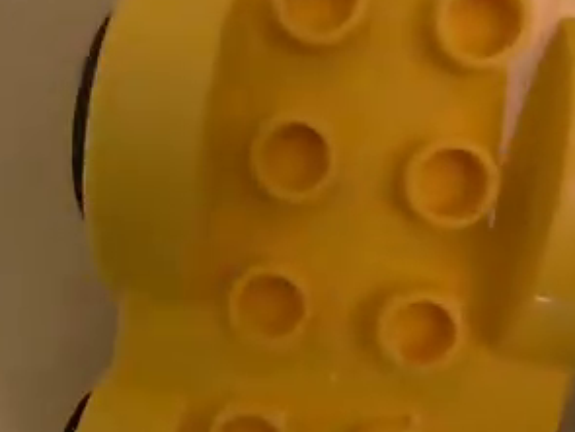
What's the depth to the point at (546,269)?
6.6 centimetres
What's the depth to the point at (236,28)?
7.0 centimetres
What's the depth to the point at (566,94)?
6.6 centimetres
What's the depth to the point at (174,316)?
7.4 centimetres
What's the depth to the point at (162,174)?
6.7 centimetres
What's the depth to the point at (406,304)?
7.1 centimetres
